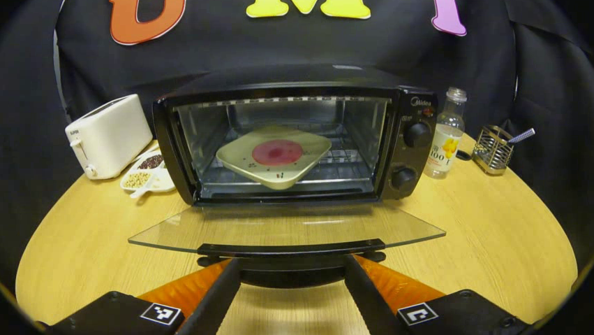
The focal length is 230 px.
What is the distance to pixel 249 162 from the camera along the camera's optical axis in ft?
0.98

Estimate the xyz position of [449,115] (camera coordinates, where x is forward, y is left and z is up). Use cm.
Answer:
(30.5, -25.7, 9.9)

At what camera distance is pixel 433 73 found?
1.730 ft

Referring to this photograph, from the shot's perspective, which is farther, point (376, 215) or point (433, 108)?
point (376, 215)

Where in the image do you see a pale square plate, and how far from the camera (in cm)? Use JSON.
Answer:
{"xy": [243, 156], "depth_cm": 31.2}

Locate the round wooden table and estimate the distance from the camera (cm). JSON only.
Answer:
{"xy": [480, 226], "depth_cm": 25.4}

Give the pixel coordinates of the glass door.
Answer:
(285, 226)

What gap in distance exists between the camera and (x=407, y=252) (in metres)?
0.24

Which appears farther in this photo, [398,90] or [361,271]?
[398,90]

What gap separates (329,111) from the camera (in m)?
0.44

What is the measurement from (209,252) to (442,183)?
1.292 ft

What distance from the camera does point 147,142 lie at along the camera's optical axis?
48.1 centimetres

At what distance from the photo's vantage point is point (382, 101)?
0.22m

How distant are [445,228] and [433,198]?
0.07 meters

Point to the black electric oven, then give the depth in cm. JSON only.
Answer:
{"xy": [410, 121], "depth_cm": 22.0}

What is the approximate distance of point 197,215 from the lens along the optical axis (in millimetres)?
299

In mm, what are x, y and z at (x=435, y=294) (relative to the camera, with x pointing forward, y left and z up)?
(78, -70, -72)

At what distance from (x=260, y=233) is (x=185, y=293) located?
0.19 meters

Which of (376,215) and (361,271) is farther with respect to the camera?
(376,215)

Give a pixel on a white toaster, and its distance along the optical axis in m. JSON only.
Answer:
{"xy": [108, 135], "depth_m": 0.332}

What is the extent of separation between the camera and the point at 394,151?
0.807ft

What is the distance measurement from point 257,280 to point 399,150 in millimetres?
216

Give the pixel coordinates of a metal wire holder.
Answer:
(493,149)
